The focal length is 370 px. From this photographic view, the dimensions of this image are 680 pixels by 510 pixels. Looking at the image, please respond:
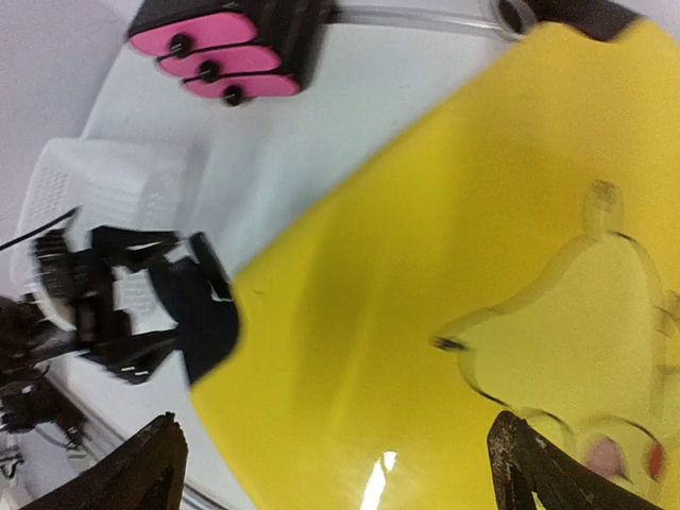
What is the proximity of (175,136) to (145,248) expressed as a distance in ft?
0.854

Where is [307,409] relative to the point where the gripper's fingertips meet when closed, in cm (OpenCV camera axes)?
(-1.3, 2.3, 7.3)

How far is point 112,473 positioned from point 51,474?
83.8cm

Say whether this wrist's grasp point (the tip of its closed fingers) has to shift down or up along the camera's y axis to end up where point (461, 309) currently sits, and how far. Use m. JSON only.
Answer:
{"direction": "up", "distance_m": 0.029}

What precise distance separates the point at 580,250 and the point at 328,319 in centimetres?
11.8

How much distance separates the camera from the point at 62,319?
0.829 feet

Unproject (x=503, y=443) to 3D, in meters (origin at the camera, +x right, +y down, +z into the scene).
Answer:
(0.047, 0.051, 0.084)

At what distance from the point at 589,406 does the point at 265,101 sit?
0.490m

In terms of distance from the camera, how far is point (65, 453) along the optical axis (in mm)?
513

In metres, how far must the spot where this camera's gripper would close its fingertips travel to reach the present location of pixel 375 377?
0.066

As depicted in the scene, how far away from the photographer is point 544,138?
145 mm

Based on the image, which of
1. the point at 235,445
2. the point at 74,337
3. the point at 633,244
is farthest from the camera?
the point at 74,337

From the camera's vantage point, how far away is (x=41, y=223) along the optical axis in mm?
522

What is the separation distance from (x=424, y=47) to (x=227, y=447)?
1.558 ft

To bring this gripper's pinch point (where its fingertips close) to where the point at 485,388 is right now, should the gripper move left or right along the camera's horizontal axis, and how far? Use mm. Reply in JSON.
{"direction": "right", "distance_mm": 64}

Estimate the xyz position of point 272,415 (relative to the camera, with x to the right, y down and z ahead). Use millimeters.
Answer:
(-31, 81, 173)

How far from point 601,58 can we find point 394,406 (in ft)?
0.681

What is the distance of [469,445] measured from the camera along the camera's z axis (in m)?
0.140

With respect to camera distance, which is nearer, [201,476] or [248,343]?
[248,343]

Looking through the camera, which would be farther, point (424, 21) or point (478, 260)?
point (424, 21)

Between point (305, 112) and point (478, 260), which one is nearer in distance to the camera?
point (478, 260)

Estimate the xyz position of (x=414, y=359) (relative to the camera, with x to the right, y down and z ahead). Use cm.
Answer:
(3.6, 4.5, 15.2)

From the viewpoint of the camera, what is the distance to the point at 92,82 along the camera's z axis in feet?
1.990

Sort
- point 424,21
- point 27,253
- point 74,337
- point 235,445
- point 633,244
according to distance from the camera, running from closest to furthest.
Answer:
1. point 633,244
2. point 235,445
3. point 74,337
4. point 424,21
5. point 27,253

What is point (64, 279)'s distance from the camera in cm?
21.8

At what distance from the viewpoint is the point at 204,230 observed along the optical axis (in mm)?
469

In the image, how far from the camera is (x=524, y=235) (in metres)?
0.144
